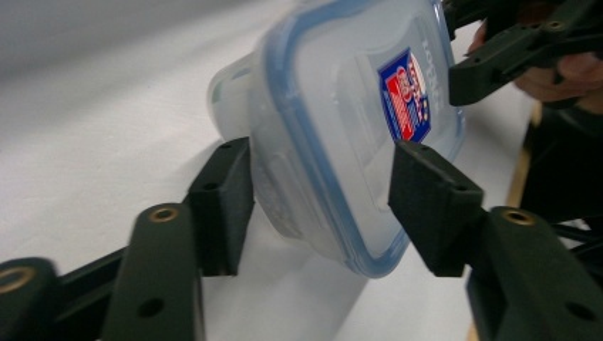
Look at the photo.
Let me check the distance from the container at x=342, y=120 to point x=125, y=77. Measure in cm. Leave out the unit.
10.6
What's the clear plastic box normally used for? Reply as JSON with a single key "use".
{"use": "storing food"}
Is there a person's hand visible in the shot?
Yes, at the upper right.
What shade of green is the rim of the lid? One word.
Blue
